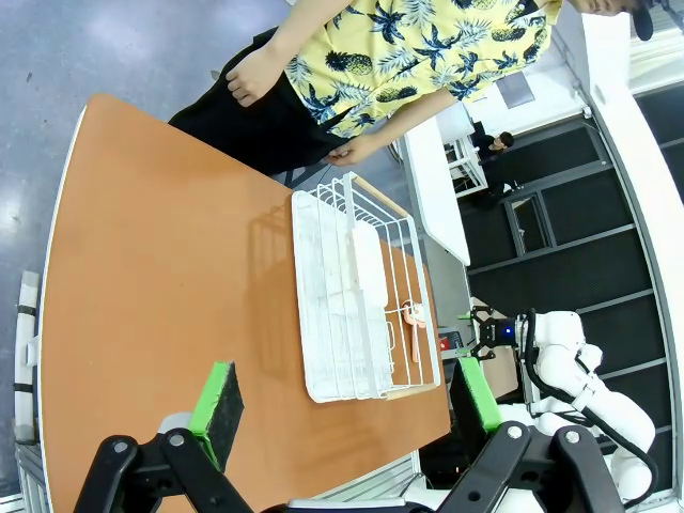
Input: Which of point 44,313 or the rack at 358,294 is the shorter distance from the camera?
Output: point 44,313
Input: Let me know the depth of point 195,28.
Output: 184 centimetres
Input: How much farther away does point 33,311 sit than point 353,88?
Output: 20 centimetres
